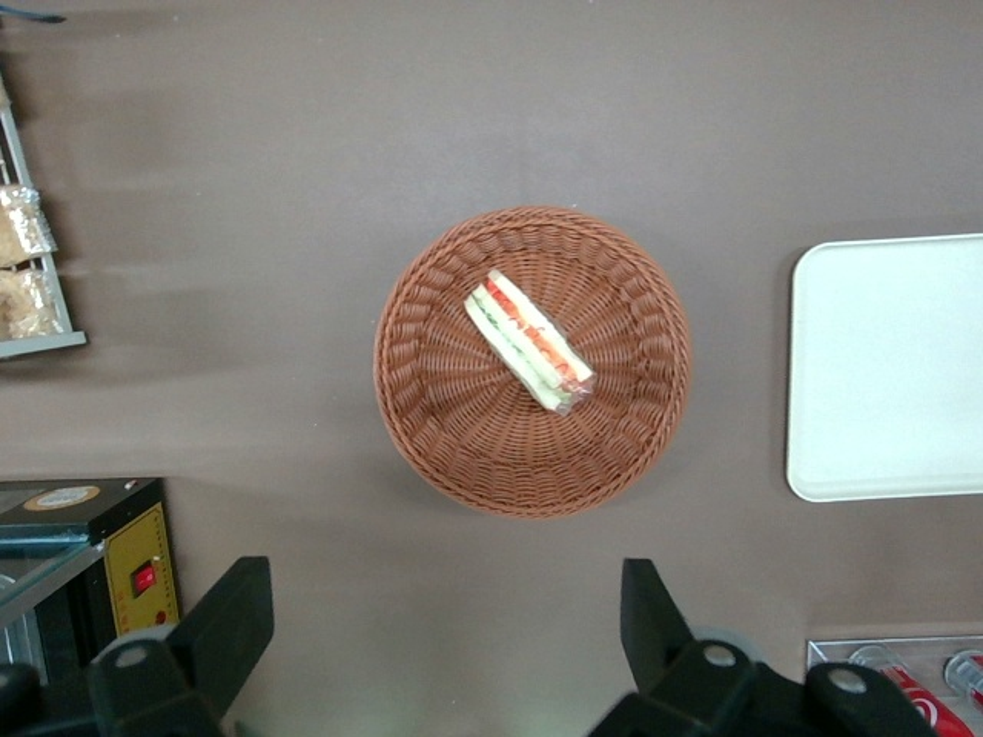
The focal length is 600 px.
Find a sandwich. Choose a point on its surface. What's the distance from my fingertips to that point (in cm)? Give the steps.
Where the fingertips would meet: pixel (451, 567), depth ≈ 16.3 cm
Sandwich: pixel (530, 340), depth ≈ 50.6 cm
Forward = object depth - fingertip depth = 50.6 - 16.3 = 34.3 cm
Right of the fingertips ≈ 4.2 cm
Down from the fingertips ≈ -8.3 cm
Straight-line distance = √(forward² + right² + down²) = √(34.3² + 4.2² + (-8.3)²) = 35.5 cm
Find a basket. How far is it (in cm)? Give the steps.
Location: (423, 415)
Opposite edges: (374, 363), (690, 363)
Apparent size = 690 - 374 = 316 px
True size ≈ 29.2 cm
Distance from the camera = focal length × true size / apparent size = 600 × 29.2 / 316 = 55.4 cm
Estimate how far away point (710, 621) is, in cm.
65.5
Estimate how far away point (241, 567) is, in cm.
14.0
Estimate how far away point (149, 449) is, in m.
0.630
